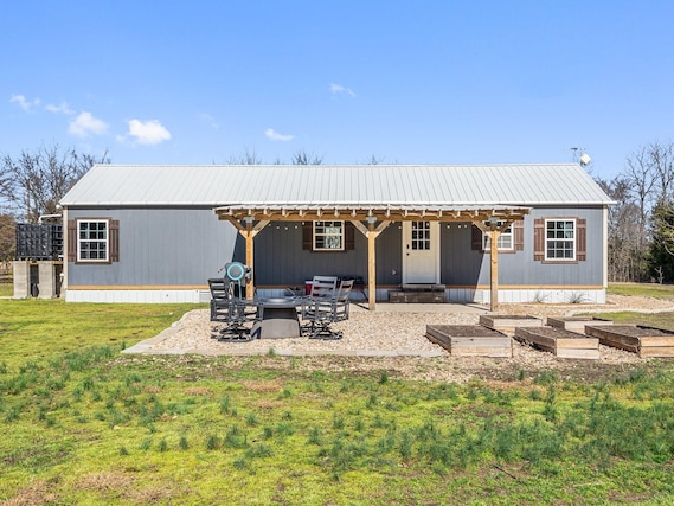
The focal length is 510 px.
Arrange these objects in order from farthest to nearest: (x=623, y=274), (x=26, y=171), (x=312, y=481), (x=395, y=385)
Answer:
(x=26, y=171) → (x=623, y=274) → (x=395, y=385) → (x=312, y=481)

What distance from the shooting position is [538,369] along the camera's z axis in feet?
20.2

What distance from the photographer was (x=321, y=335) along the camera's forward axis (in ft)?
27.6

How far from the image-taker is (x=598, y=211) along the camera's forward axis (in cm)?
1425

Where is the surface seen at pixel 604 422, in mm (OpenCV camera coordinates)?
(2149, 1359, 3998)

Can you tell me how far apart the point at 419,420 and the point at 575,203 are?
1200cm

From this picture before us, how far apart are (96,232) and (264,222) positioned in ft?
19.8

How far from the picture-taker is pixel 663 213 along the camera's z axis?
21864mm

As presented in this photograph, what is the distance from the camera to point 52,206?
3096 centimetres

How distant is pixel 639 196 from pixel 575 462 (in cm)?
2949

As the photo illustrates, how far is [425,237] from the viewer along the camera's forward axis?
14.5 meters

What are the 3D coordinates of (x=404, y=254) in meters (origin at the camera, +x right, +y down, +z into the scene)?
(1.95, 0.03, 14.46)

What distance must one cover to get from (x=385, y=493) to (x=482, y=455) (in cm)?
89

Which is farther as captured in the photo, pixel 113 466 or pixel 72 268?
pixel 72 268

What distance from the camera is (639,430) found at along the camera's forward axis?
3.83m

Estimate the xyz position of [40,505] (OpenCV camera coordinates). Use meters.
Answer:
(-1.60, 1.36, 2.77)

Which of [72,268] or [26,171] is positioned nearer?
[72,268]

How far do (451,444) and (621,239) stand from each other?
25.7m

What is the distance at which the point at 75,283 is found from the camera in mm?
14781

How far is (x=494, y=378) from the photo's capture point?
224 inches

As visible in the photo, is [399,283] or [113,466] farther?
[399,283]

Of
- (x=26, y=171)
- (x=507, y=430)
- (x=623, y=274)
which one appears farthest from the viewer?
(x=26, y=171)

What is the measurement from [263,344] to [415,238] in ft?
25.3
